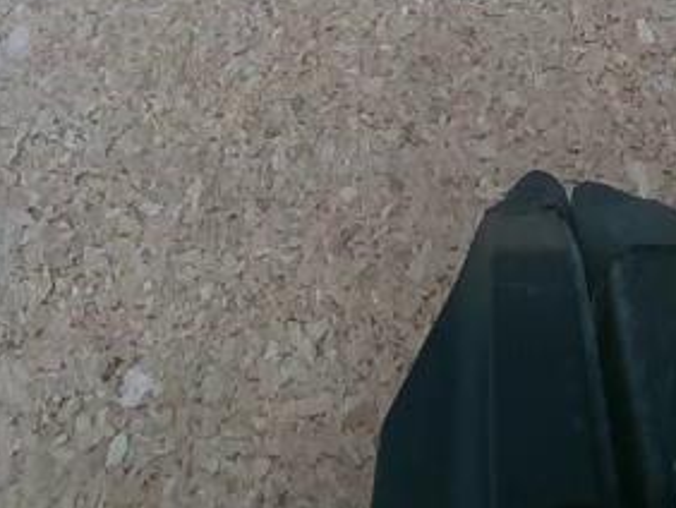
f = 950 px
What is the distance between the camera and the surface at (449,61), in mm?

around 129 millimeters

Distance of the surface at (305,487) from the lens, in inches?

around 3.9 inches

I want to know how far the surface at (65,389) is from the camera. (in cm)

around 11.4 centimeters

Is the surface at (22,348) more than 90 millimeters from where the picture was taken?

yes

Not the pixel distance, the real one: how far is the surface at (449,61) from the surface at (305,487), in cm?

around 6.1 centimeters

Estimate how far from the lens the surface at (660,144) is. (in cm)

around 11.3 centimeters

